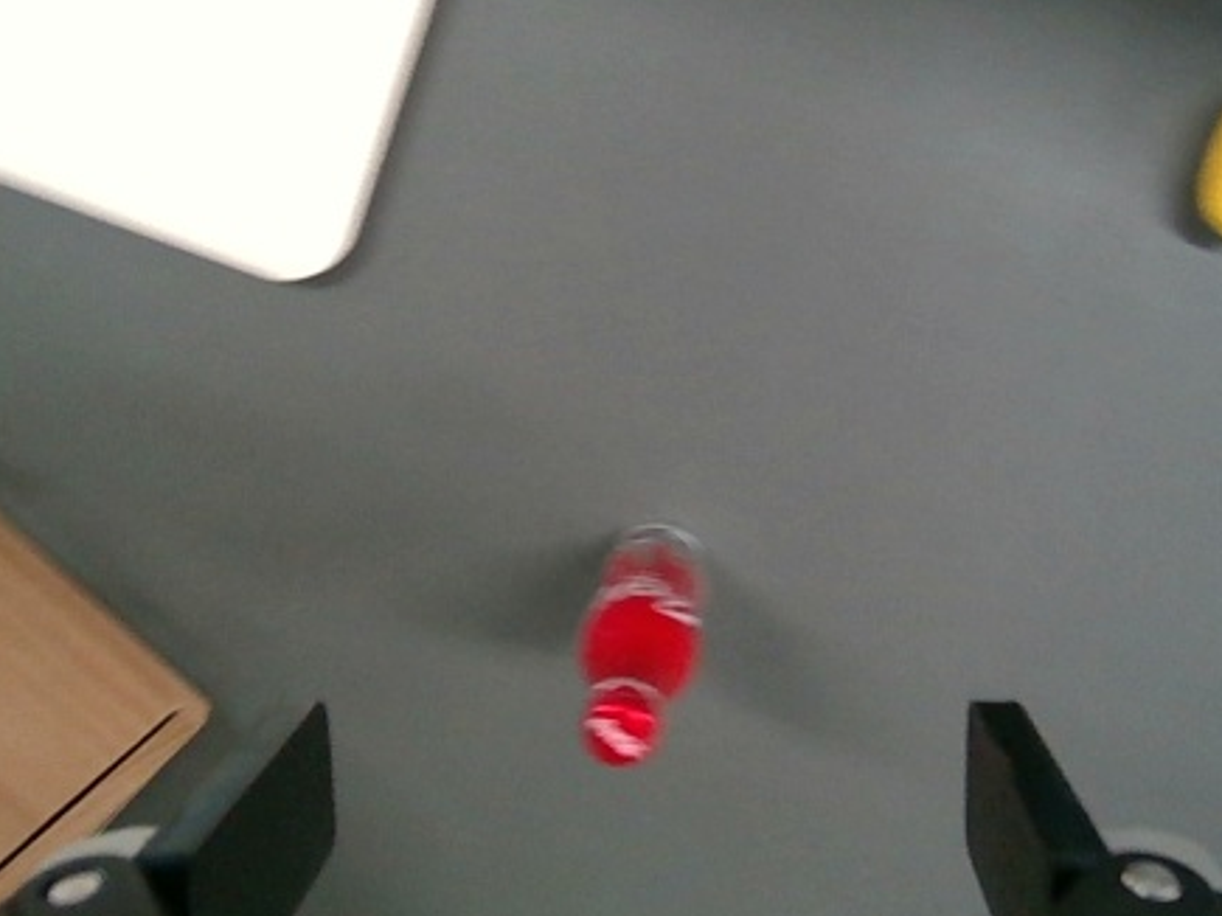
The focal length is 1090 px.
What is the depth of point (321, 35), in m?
0.56
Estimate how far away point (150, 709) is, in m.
0.58
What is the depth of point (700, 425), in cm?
58.7
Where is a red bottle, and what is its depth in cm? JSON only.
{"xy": [644, 619], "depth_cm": 47.7}
